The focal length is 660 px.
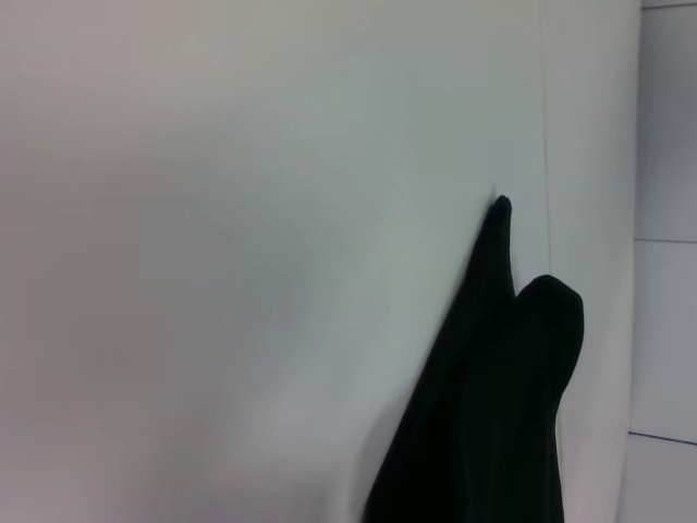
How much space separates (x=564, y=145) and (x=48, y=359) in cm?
43.9

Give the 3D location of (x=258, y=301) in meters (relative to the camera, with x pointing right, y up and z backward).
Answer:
(-0.019, -0.008, -0.149)

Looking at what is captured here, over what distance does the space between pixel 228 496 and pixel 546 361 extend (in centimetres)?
22.8

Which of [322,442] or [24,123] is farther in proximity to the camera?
[322,442]

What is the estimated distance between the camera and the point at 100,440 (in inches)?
4.36

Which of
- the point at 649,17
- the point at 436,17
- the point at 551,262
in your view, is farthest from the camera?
the point at 649,17

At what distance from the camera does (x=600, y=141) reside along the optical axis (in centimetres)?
62.7

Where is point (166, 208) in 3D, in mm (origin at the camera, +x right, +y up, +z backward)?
(-32, 10, -121)

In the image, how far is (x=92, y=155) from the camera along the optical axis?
106mm

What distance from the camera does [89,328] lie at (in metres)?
0.107

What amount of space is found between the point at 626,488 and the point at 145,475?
3.876ft

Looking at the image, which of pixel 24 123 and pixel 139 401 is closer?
pixel 24 123

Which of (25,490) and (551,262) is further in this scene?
(551,262)

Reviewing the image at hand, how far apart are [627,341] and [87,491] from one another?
1068mm

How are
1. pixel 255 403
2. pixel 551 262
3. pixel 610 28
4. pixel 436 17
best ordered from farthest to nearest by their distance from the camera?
pixel 610 28, pixel 551 262, pixel 436 17, pixel 255 403

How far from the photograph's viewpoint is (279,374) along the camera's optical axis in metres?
0.160

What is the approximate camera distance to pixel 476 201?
297 mm

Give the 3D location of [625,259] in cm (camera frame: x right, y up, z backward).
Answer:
(39.3, 0.7, -92.6)

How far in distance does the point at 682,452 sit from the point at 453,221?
1.084 metres

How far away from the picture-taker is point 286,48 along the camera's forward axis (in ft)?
0.502

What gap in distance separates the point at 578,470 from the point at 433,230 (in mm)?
508

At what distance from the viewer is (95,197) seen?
4.21 inches

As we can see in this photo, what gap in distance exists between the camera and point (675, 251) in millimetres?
1040
